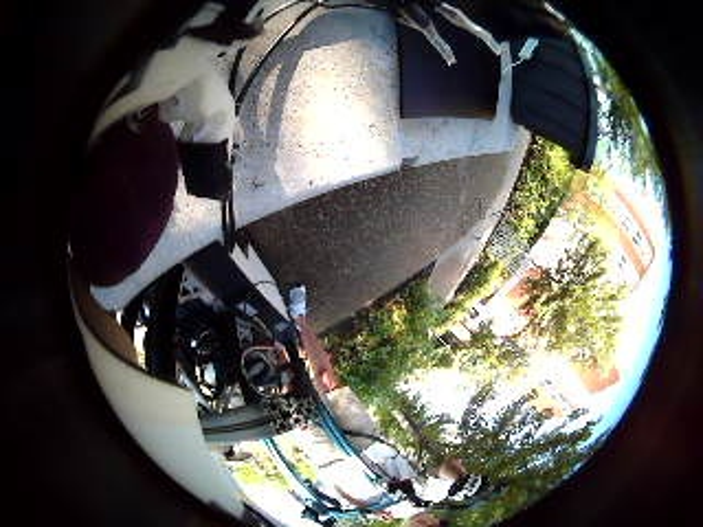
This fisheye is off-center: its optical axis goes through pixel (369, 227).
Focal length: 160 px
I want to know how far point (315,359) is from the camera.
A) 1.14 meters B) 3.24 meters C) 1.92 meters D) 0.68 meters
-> D
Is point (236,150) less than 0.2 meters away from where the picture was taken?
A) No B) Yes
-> B
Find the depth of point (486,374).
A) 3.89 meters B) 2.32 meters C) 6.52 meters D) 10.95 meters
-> A
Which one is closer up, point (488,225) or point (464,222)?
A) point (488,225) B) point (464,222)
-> B
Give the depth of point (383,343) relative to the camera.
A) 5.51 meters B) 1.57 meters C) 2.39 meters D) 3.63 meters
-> B
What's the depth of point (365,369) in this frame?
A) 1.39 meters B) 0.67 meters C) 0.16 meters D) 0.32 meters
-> A
